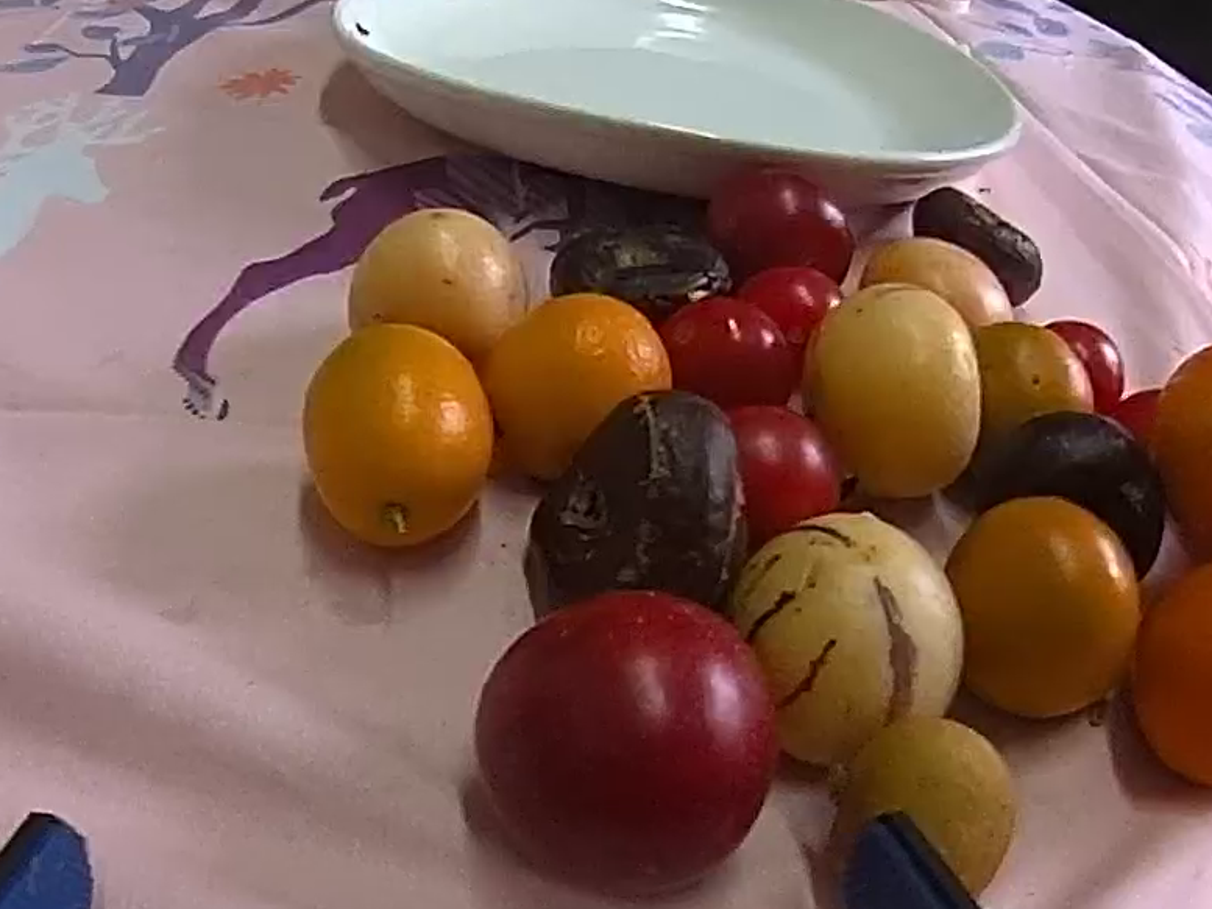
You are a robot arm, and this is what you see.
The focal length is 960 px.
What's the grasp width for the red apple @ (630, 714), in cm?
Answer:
approximately 3.9cm
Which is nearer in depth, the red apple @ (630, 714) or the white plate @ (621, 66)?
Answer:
the red apple
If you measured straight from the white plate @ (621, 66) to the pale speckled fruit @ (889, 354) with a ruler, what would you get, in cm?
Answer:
approximately 24.0cm
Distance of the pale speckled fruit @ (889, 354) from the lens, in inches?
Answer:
approximately 6.6in
